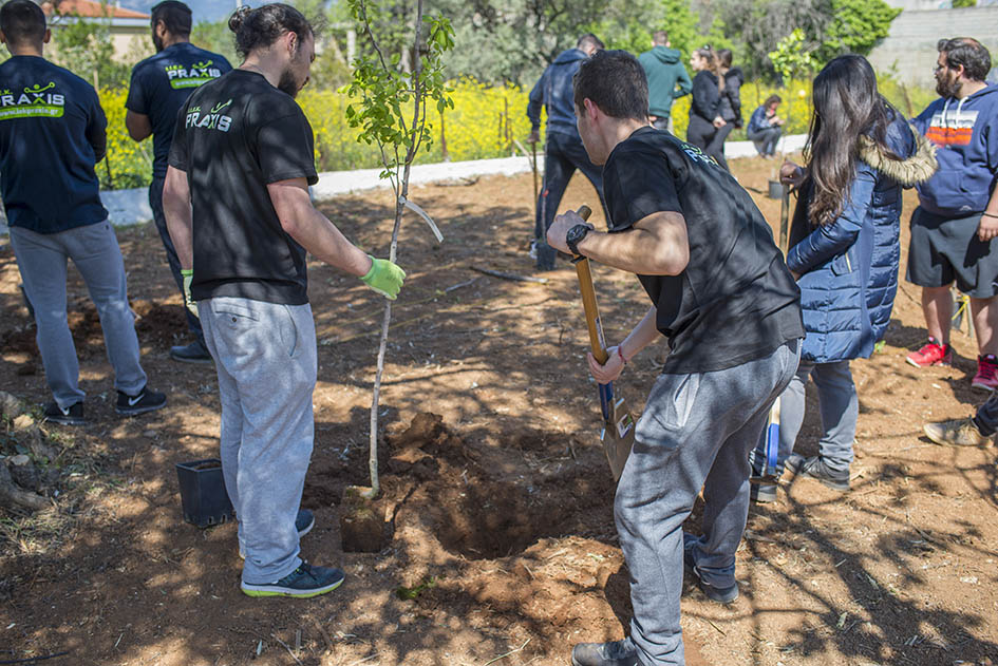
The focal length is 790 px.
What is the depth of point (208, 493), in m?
3.109
